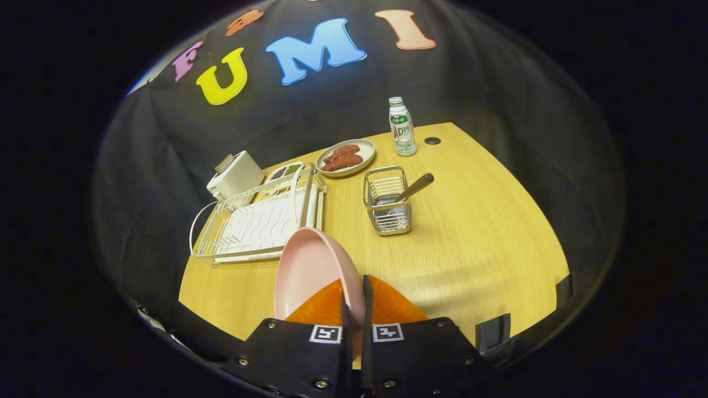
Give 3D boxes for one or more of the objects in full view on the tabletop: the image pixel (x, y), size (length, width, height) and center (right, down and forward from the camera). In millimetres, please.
metal wire basket: [381, 185]; [234, 93, 76]; [68, -33, 375] mm

